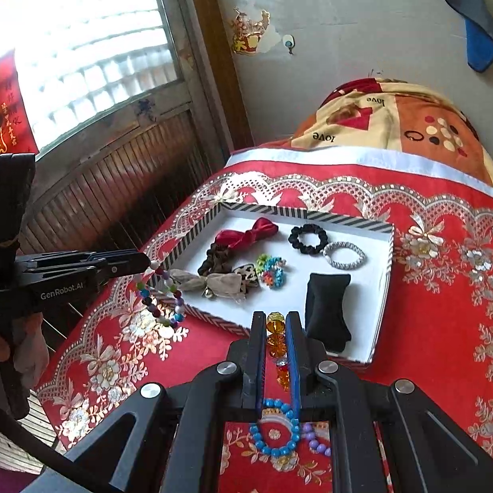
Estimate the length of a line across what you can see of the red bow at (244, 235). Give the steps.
Actual span ~ 9.7 cm
Edge pixels: (219, 244), (276, 225)
Span in pixels = sqrt((276 - 219)**2 + (244 - 225)**2) = 60 px
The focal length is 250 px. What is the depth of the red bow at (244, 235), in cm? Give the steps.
Depth = focal length * actual span / span in pixels = 250 * 9.7 / 60 = 40.4 cm
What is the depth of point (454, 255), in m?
0.315
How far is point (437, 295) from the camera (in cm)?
27.9
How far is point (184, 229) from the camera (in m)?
0.498
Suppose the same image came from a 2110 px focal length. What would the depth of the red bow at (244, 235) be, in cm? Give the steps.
Depth = focal length * actual span / span in pixels = 2110 * 9.7 / 60 = 341.1 cm
